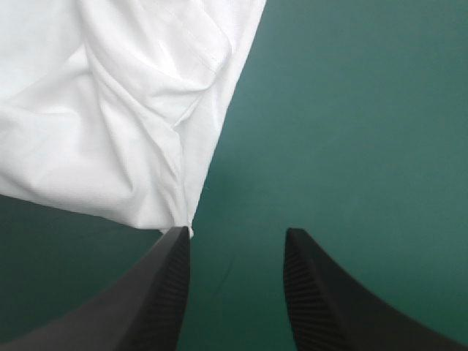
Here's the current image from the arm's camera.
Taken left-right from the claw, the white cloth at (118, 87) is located 7.2 centimetres left.
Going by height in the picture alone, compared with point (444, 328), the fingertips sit higher.
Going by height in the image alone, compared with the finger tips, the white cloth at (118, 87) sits higher.
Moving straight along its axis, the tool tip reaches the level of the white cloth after 12.0 centimetres.
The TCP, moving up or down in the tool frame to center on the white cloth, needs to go 3.6 centimetres up.
